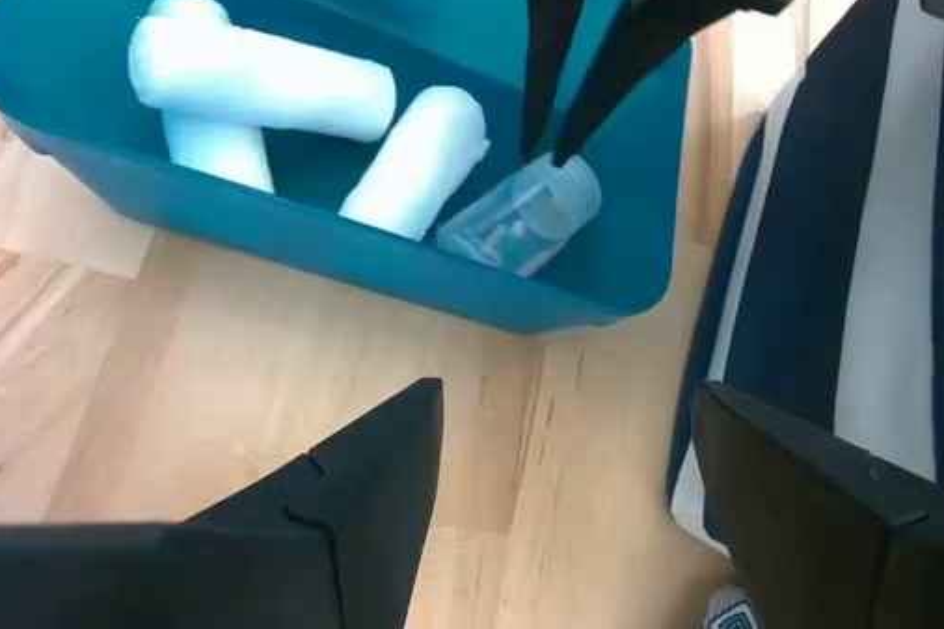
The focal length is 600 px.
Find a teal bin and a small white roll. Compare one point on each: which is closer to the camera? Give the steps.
Teal bin: at (412, 13), depth ~ 24.2 cm
Small white roll: at (434, 147), depth ~ 21.6 cm
Comparison: 21.6 < 24.2
Answer: small white roll
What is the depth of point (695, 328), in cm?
27.3
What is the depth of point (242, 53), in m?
0.183
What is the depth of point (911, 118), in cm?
17.6
